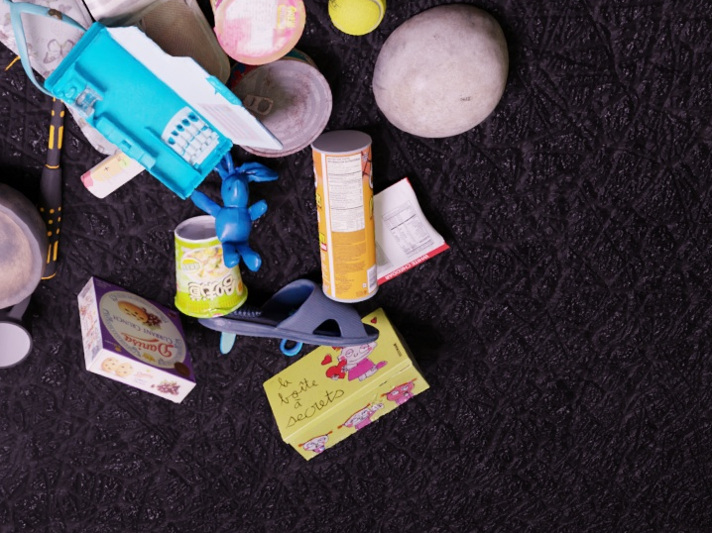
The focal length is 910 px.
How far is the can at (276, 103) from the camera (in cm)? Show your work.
Edges: (274, 61), (297, 152)
Actual span parallel to the image plane ~ 11.4 cm
Apparent span = sqrt((297 - 274)**2 + (152 - 61)**2) = 94 px
Depth = focal length * actual span / apparent span = 910 * 11.4 / 94 = 110.4 cm
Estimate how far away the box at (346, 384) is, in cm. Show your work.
Edges: (277, 426), (406, 347)
Actual span parallel to the image plane ~ 22.4 cm
Apparent span = sqrt((406 - 277)**2 + (426 - 347)**2) = 151 px
Depth = focal length * actual span / apparent span = 910 * 22.4 / 151 = 135.0 cm
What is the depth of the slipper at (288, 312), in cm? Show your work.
Edges: (198, 319), (375, 340)
Actual span parallel to the image plane ~ 24.6 cm
Apparent span = sqrt((375 - 198)**2 + (340 - 319)**2) = 178 px
Depth = focal length * actual span / apparent span = 910 * 24.6 / 178 = 125.8 cm
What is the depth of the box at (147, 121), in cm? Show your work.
Edges: (94, 22), (250, 147)
Actual span parallel to the image plane ~ 22.1 cm
Apparent span = sqrt((250 - 94)**2 + (147 - 22)**2) = 200 px
Depth = focal length * actual span / apparent span = 910 * 22.1 / 200 = 100.6 cm
